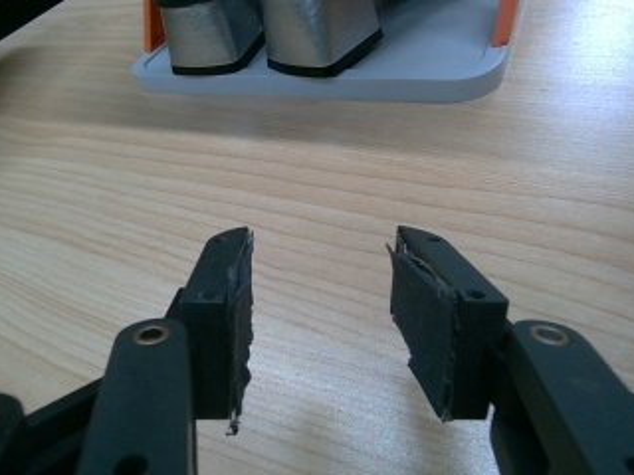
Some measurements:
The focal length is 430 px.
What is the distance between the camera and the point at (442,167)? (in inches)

7.3 in

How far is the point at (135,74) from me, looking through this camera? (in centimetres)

28.9 cm

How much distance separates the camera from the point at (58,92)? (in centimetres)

32.2 cm

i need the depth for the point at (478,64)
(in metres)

0.209 m

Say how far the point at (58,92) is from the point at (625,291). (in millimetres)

373 mm

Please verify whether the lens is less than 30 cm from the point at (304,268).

yes

